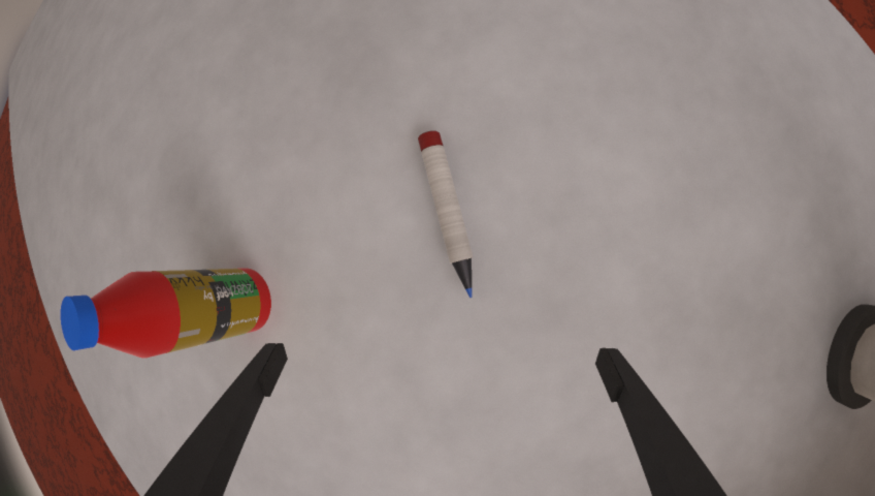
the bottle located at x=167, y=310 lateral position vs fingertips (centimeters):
left by 16.4
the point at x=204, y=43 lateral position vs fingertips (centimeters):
left by 26.1
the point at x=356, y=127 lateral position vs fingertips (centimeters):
left by 6.8
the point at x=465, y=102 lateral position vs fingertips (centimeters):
right by 1.6
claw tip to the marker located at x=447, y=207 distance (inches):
6.1
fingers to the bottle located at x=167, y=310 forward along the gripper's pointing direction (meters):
0.068
